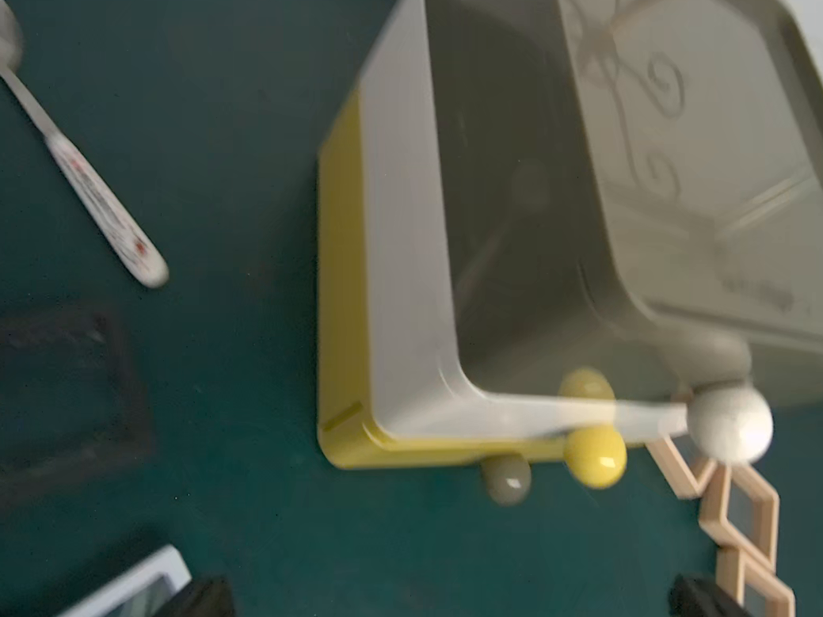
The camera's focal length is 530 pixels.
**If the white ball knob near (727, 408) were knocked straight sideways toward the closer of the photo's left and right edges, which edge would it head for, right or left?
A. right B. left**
A

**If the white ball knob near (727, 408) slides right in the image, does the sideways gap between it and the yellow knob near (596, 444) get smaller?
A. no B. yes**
A

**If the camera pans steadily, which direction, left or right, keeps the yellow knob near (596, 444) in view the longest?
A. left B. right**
B

